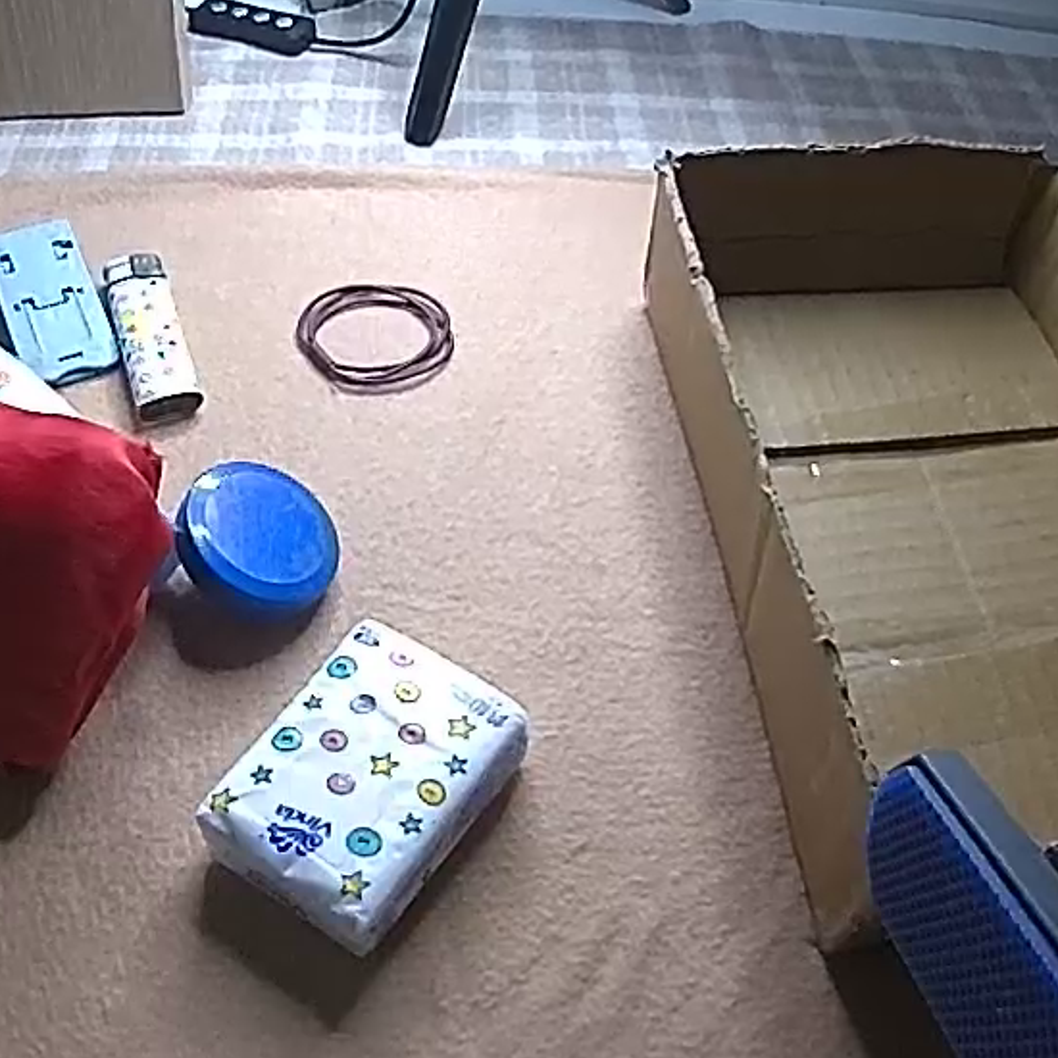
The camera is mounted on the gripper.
Question: Suppose two copies of the blue round lid slid sideways at the same speed in opposite directions. Which way, left or right, is the one that exits the photo first going?
[1] right
[2] left
Answer: [2] left

Question: To keep a napkin apart from the blue round lid, which side of the photo, right or left, should it be placed on?
[1] right
[2] left
Answer: [1] right

